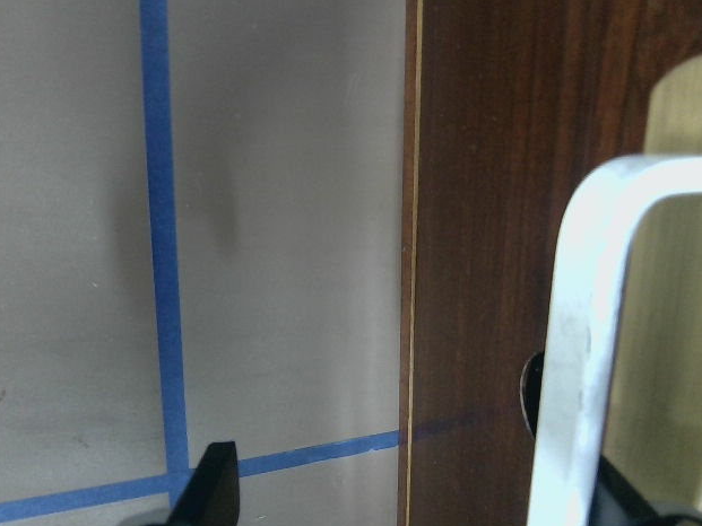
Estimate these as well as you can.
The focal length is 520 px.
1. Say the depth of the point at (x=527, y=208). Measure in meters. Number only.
0.177
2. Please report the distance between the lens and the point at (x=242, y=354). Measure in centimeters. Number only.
24.9
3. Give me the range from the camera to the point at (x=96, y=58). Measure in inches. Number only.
7.8
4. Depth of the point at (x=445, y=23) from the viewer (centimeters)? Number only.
21.0
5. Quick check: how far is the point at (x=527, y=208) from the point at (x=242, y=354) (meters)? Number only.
0.146
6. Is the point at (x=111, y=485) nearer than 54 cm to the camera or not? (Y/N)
Y
